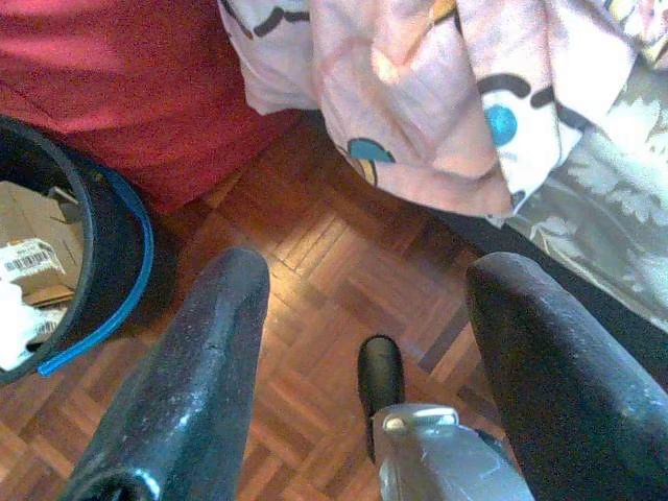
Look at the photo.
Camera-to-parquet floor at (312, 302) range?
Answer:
660 mm
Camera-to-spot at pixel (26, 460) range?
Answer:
664 mm
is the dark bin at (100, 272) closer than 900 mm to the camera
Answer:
yes
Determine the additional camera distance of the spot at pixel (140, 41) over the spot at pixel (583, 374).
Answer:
290 mm
